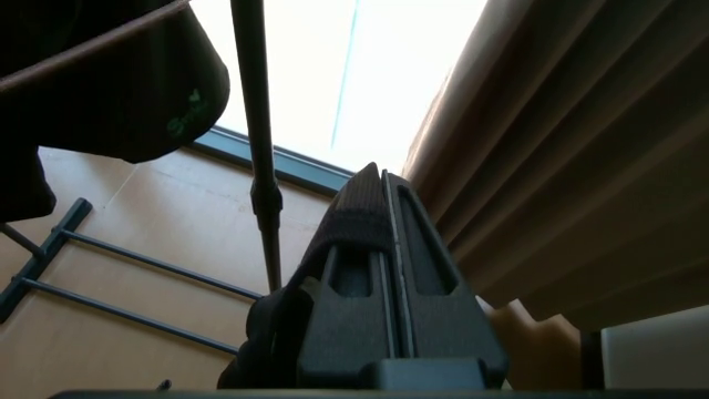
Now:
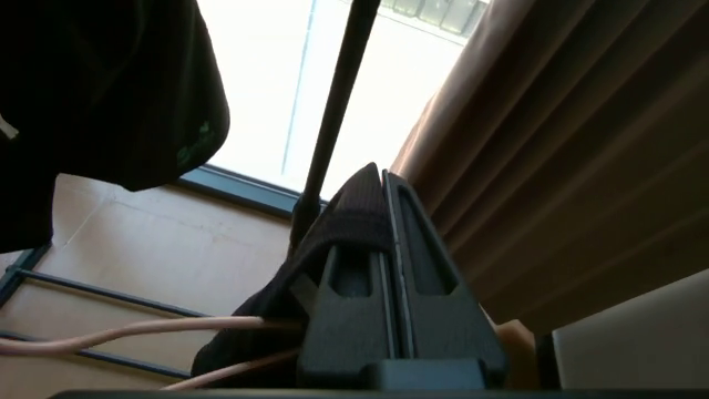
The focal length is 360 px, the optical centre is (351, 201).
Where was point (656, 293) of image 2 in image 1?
out of view
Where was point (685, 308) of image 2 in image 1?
out of view
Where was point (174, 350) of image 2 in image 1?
[199, 316]
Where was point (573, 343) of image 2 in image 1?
[625, 342]
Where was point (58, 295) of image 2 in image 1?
[96, 256]
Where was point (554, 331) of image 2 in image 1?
[603, 330]
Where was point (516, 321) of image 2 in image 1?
[560, 317]
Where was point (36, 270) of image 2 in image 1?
[77, 232]
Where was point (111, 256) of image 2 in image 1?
[144, 222]
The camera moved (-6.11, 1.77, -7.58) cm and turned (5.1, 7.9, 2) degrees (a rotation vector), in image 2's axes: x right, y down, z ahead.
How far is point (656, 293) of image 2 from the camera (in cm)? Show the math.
Same point in image 1: out of view, so can't triangulate
Depth ≈ 92.6 cm
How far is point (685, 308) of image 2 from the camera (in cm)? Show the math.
Same point in image 1: out of view, so can't triangulate
Depth ≈ 85.6 cm
